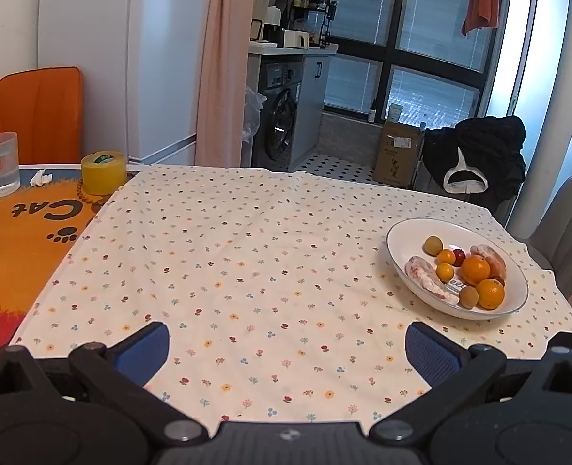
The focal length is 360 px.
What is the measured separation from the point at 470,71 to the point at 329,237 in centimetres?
265.1

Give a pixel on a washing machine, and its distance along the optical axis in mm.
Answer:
(281,124), 2070 mm

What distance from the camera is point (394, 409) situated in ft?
0.913

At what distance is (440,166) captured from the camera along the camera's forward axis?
1.290 m

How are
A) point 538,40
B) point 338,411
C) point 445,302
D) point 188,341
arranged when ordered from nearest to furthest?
point 338,411 < point 188,341 < point 445,302 < point 538,40

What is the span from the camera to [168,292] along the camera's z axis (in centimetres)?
36.7

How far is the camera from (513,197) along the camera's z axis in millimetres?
1305

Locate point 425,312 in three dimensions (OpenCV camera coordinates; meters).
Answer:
(0.163, 0.093, 0.392)

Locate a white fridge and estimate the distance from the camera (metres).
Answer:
(132, 36), 0.861 metres

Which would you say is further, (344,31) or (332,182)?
(344,31)

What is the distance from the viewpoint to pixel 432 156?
1.300 meters

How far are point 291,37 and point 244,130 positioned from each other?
0.771m

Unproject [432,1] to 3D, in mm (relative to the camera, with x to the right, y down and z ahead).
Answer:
(1149, -1828, 2244)

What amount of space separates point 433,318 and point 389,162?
238.4cm

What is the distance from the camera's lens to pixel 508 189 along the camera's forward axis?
119.4 centimetres

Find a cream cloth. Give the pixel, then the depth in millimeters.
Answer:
(244, 264), 430 millimeters

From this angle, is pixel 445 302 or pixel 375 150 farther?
pixel 375 150

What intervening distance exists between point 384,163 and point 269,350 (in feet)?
8.220

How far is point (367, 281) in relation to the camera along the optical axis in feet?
1.423

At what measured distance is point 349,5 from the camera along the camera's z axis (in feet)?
8.284
